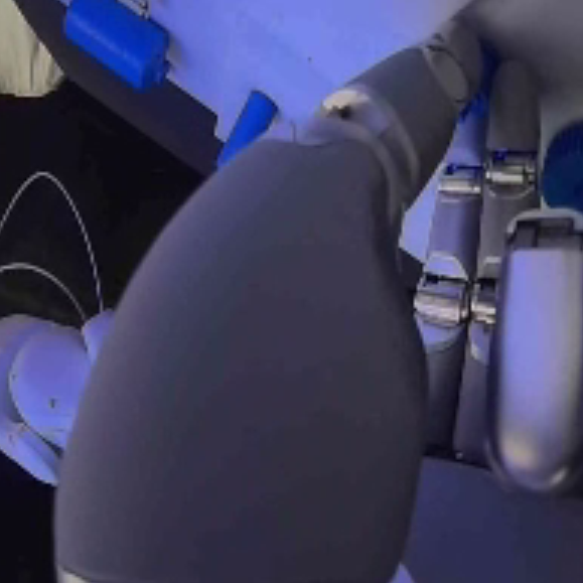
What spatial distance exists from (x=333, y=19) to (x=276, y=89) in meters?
0.060

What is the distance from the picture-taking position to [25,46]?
3.354ft

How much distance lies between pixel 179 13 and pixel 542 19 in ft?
0.598

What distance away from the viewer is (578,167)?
0.109 meters

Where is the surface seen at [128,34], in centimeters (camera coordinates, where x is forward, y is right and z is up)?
(21.3, -9.9, 11.4)

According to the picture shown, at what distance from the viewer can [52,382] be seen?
12.51 inches

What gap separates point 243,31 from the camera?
0.172 metres

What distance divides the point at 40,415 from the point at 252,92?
10.83 inches

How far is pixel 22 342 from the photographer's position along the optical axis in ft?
1.121

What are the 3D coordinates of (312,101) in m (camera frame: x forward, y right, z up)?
(0.182, 0.008, 0.070)

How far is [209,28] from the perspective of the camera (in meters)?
0.194

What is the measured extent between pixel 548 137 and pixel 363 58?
73mm

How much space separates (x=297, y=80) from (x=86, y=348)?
267 mm

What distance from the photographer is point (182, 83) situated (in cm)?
28.9

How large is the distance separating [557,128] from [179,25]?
0.198 meters

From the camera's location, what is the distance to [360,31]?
0.126 meters

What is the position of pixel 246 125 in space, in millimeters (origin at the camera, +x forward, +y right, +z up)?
(194, -23, 64)

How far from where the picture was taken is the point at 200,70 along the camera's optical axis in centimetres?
25.0
